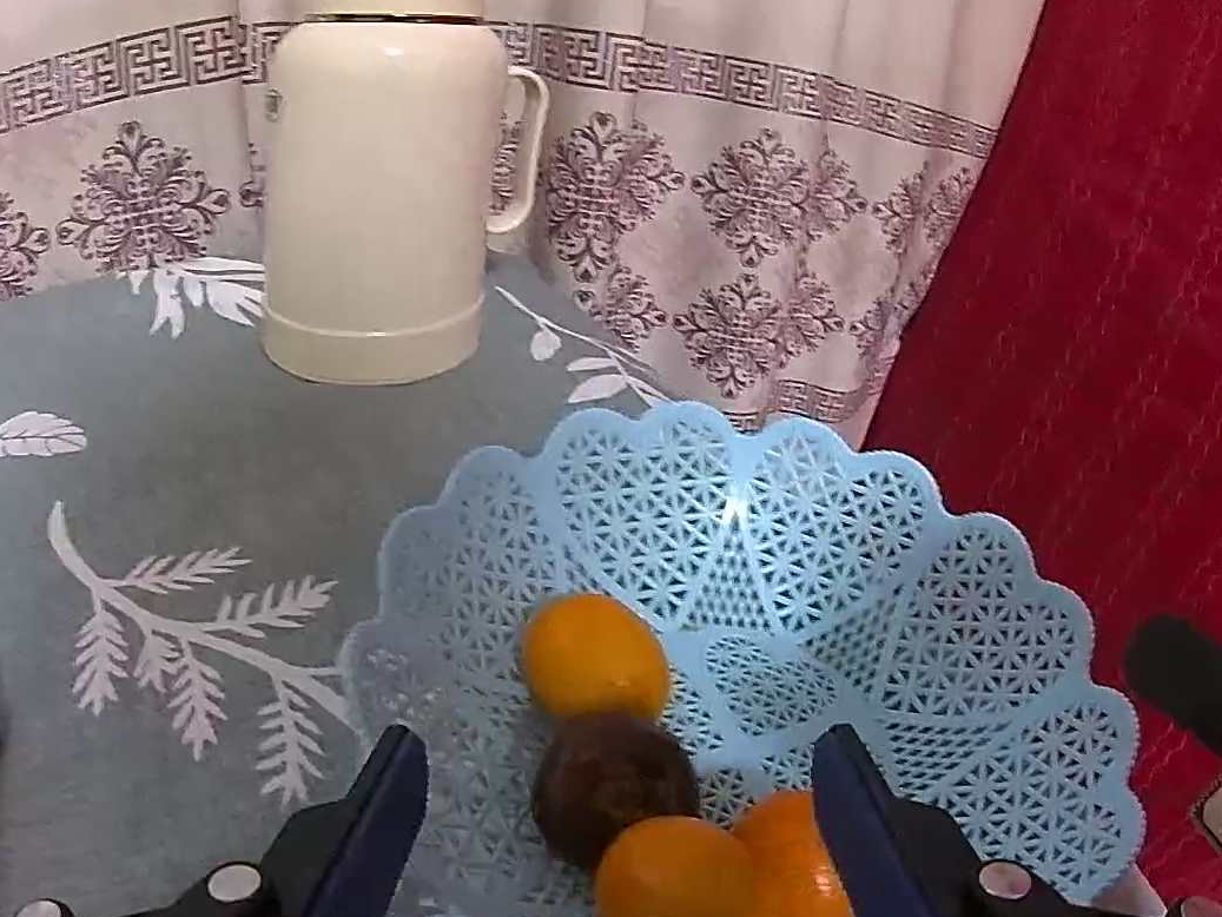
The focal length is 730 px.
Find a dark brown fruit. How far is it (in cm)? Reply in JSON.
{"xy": [611, 770], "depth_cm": 16.6}
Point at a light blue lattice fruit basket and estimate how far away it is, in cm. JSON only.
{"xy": [807, 584], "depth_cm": 25.5}
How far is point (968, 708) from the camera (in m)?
0.214
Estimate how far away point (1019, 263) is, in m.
0.835
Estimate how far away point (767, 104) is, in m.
0.605
